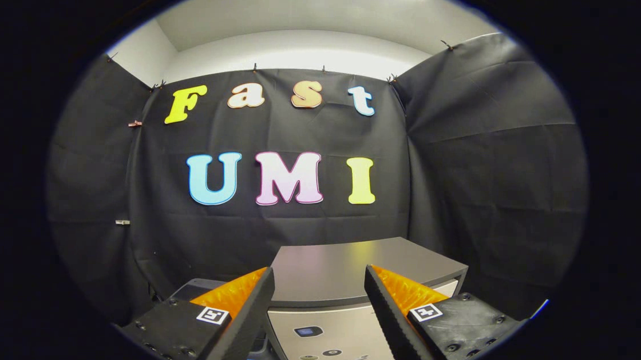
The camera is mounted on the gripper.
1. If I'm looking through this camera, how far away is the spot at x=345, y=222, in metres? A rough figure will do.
Approximately 1.00 m.
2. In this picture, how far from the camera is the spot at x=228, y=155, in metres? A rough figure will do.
Approximately 0.92 m.
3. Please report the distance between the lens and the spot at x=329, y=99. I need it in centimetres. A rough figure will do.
Approximately 111 cm.
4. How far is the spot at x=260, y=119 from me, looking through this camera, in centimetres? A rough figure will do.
Approximately 99 cm.
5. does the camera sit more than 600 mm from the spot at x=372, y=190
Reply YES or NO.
YES.
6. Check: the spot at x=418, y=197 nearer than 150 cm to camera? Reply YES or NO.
YES.
